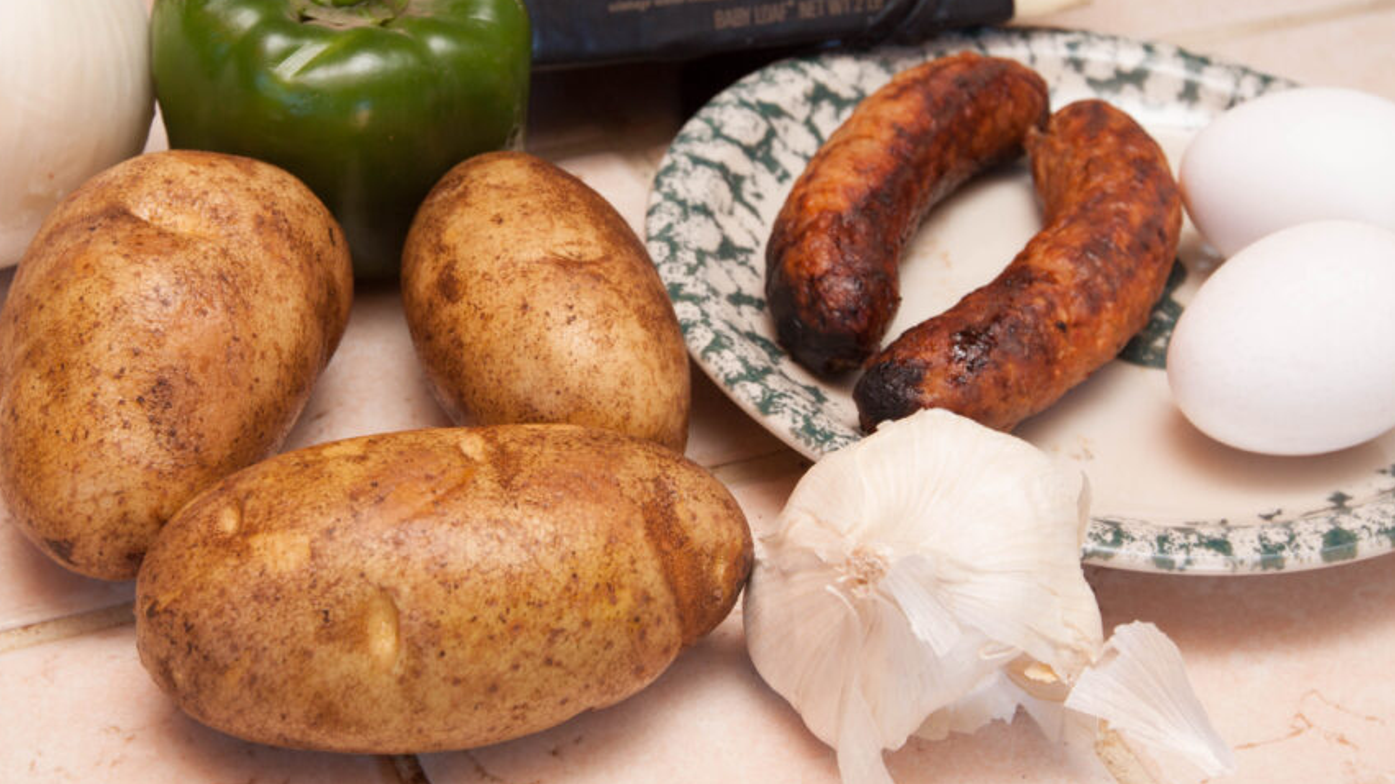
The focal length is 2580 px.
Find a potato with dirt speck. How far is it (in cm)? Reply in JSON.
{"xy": [435, 586], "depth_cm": 46.3}
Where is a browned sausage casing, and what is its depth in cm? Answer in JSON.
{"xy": [1045, 284], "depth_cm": 53.7}
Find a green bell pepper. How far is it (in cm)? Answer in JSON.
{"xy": [338, 45], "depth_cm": 56.5}
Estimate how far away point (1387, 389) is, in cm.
51.5
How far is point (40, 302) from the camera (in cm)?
50.5
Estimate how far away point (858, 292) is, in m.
0.544
